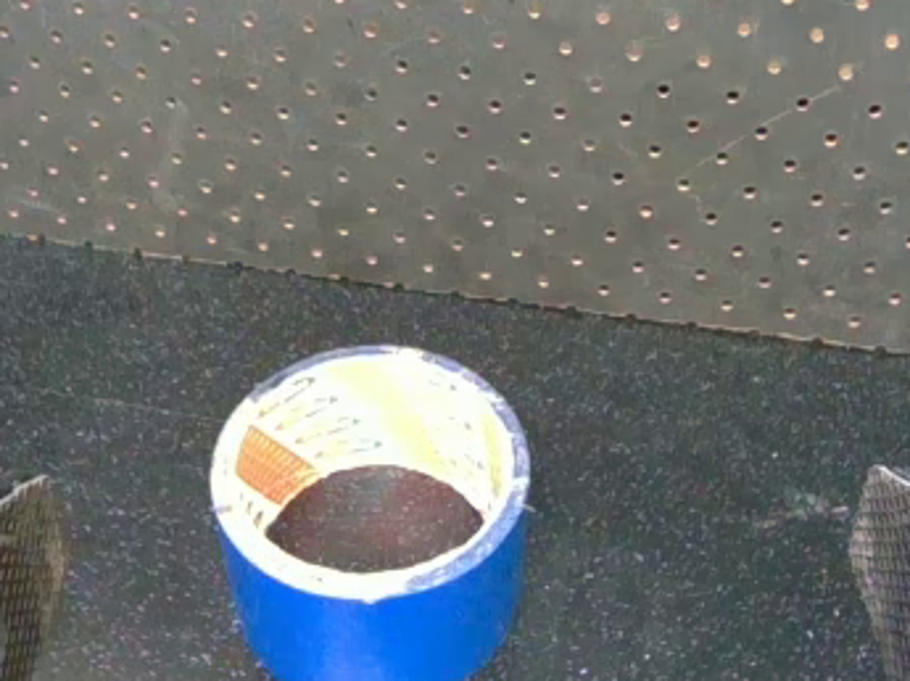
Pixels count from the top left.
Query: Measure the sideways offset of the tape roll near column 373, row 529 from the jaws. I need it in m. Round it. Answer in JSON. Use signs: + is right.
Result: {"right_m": -0.04}
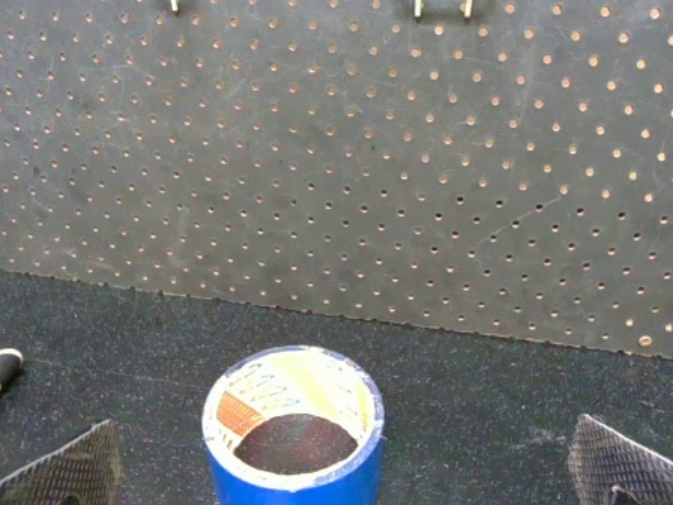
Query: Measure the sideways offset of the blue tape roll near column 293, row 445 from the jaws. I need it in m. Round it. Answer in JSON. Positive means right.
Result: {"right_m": -0.04}
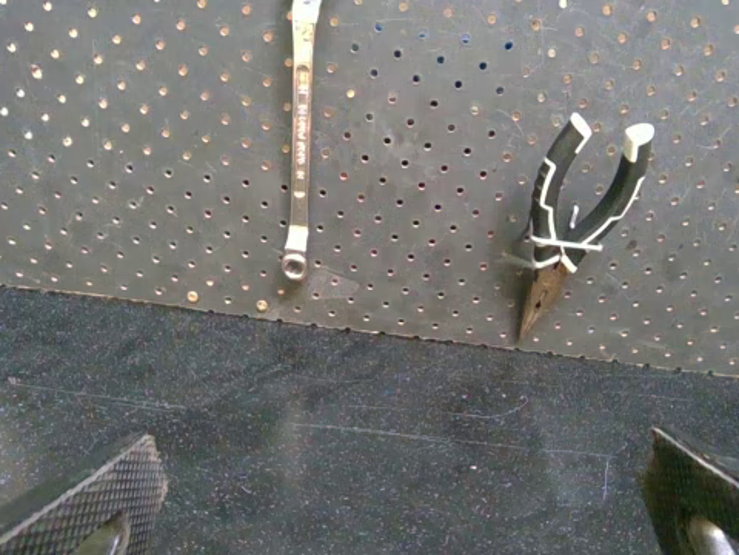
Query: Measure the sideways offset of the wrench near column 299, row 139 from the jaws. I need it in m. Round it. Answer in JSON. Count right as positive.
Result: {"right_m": -0.07}
